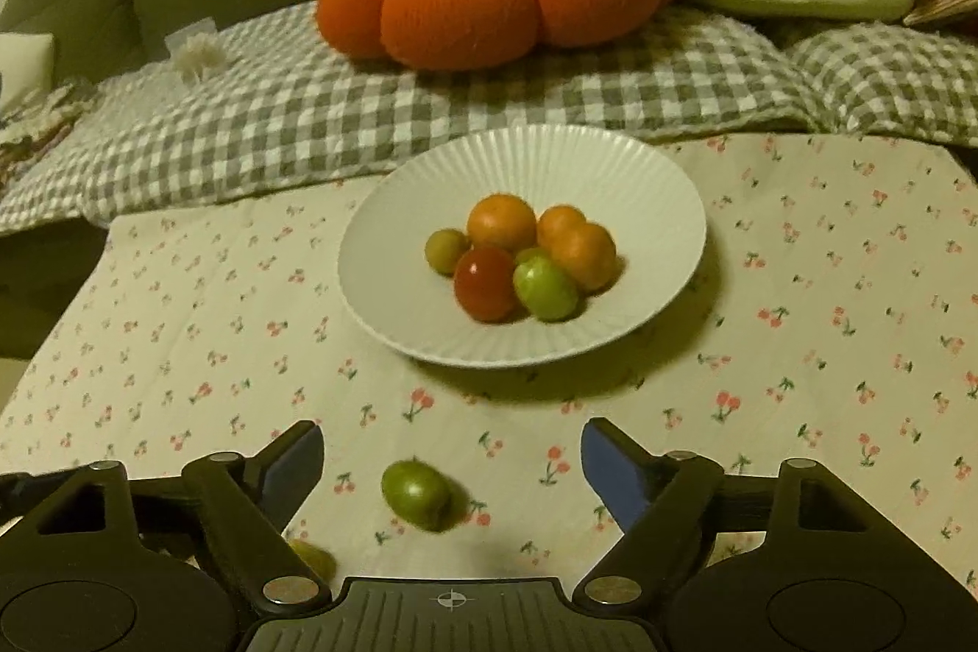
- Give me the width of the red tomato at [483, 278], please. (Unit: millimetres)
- Approx. 30mm
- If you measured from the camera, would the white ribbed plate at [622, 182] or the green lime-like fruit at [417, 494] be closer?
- The green lime-like fruit
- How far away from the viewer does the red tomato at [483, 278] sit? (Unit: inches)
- Approx. 10.8in
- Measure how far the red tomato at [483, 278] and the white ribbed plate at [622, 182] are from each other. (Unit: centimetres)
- Approx. 12.7cm
